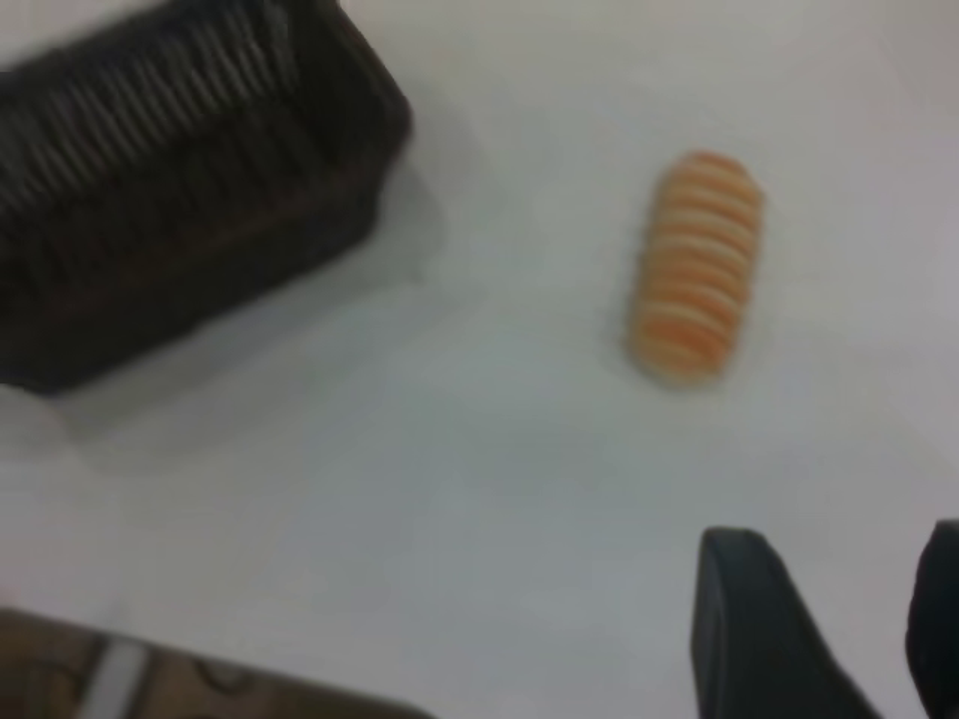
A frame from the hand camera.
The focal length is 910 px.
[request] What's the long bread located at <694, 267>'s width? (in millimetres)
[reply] Approx. 62 mm
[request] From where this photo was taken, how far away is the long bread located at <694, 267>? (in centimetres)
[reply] Approx. 48.4 cm
